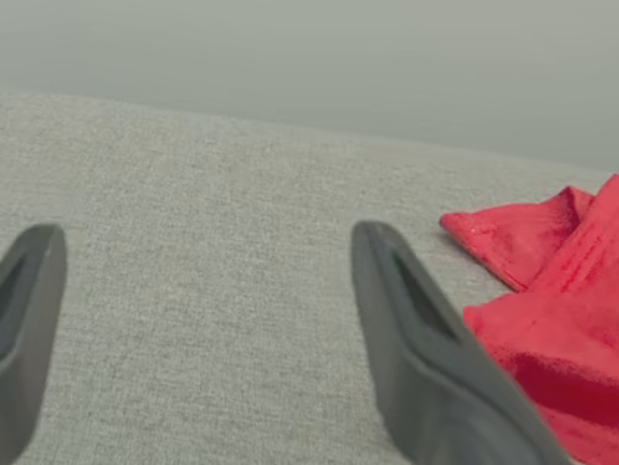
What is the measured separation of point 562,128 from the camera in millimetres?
701

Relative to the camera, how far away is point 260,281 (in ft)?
0.99

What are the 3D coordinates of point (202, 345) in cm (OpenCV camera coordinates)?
(-4.0, 4.2, 26.6)

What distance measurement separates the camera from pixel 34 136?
1.242ft

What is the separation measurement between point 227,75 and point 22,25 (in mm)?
207

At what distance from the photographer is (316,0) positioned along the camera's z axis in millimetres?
635

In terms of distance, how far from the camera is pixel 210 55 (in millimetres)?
667

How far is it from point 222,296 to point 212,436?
0.222ft

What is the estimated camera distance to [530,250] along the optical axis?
1.126 feet

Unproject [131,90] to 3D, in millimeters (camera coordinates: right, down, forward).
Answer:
(-176, -142, 688)

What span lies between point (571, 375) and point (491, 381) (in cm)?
18.0

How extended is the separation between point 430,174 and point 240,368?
197mm

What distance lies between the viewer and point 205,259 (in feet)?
1.01

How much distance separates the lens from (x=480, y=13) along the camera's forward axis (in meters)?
0.64

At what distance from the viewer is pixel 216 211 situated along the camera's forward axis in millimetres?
340

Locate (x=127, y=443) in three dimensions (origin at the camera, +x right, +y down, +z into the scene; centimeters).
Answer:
(-5.9, 6.8, 22.8)

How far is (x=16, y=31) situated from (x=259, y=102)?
24.9 cm

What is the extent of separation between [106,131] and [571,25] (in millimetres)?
433
